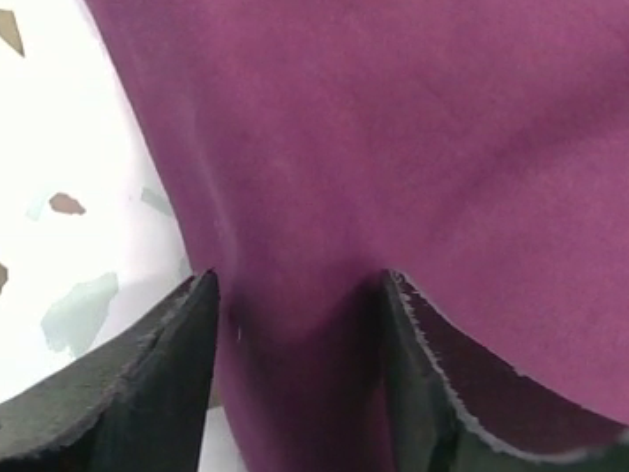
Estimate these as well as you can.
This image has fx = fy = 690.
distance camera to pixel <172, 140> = 17 cm
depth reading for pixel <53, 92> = 17 cm
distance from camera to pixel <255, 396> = 17 cm
